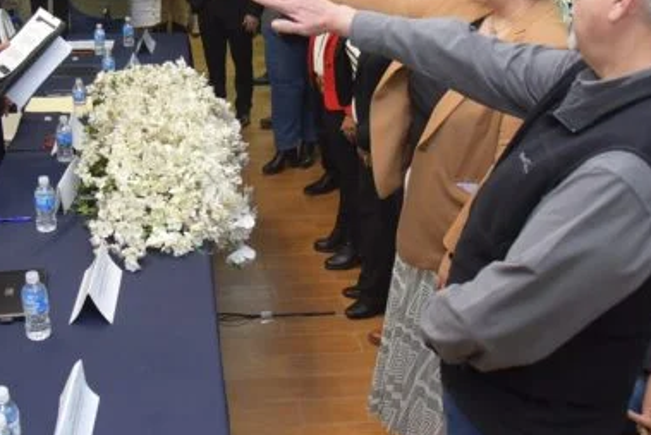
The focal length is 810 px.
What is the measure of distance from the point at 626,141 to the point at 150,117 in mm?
1592

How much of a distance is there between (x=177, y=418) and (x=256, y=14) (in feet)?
13.0

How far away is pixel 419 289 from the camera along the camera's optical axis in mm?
2352

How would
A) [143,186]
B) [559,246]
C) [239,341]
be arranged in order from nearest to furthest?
1. [559,246]
2. [143,186]
3. [239,341]

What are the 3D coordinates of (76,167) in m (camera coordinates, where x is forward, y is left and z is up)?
(2.41, 0.75, 0.15)

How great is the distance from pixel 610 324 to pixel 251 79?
172 inches

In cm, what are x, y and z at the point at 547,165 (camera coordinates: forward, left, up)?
(127, -34, 8)

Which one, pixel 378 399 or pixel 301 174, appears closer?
pixel 378 399

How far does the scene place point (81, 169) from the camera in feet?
7.76

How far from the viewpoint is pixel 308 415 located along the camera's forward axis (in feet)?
9.37

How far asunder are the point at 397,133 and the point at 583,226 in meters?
1.30

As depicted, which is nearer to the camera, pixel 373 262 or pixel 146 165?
pixel 146 165

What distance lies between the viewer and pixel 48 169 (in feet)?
9.04

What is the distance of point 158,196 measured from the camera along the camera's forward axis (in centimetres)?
221

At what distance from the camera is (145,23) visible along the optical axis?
17.9 feet

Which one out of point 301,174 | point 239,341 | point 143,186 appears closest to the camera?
point 143,186

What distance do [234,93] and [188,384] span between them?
15.0 feet

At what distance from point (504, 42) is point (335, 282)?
7.08 feet

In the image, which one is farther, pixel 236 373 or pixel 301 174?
pixel 301 174

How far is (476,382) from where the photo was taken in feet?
4.93

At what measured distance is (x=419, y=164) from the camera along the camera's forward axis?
2209 millimetres

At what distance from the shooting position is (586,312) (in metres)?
1.28

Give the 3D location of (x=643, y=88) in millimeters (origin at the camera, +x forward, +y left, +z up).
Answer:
(1210, -462, 189)
